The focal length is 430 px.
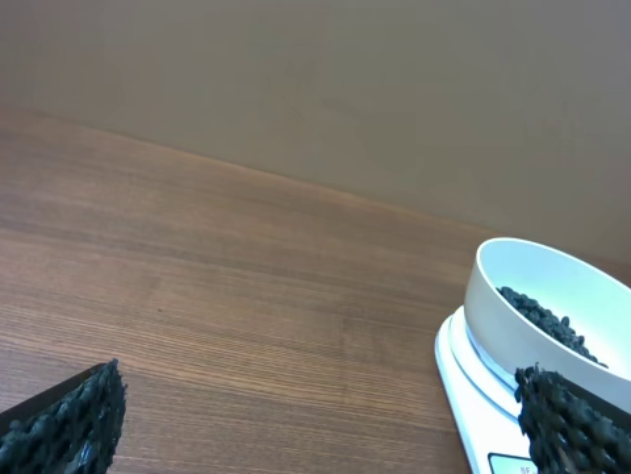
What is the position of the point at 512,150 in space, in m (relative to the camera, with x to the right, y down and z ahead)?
(0.283, -0.124, 0.601)

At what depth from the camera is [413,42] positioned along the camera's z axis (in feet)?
1.743

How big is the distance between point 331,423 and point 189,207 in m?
0.290

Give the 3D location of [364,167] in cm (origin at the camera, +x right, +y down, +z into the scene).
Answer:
(7.2, -10.0, 61.8)

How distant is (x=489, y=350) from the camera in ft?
0.992

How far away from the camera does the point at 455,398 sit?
31.4 cm

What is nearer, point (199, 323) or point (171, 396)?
point (171, 396)

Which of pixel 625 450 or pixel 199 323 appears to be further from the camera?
pixel 199 323

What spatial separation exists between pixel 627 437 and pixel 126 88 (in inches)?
24.59

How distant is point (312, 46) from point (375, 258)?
277 millimetres

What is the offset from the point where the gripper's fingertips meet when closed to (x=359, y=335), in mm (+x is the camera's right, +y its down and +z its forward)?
(36, 52, 278)

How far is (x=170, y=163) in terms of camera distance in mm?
555

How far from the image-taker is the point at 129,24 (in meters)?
0.527

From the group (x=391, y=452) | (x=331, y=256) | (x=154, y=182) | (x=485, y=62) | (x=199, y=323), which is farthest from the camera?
(x=485, y=62)

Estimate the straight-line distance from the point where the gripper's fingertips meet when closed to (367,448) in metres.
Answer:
0.215

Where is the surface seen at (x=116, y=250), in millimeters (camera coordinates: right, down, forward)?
(-176, 12, 383)

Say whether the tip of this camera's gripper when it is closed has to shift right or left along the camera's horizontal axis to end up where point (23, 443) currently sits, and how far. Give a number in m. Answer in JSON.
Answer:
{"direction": "left", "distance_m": 0.048}

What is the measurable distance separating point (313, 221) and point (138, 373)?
0.290 metres

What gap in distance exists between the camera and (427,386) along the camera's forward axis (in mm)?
342

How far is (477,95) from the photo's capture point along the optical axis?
56.2cm

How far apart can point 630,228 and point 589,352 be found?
0.416 m

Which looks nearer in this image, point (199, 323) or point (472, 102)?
point (199, 323)

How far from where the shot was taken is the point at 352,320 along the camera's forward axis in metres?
0.389

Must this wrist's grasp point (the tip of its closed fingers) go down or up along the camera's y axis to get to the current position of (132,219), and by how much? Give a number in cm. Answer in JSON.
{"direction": "up", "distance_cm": 5.2}

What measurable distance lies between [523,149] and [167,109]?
50.0cm

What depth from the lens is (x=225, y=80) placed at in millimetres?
559

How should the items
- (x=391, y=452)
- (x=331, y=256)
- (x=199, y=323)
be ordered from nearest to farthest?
(x=391, y=452)
(x=199, y=323)
(x=331, y=256)
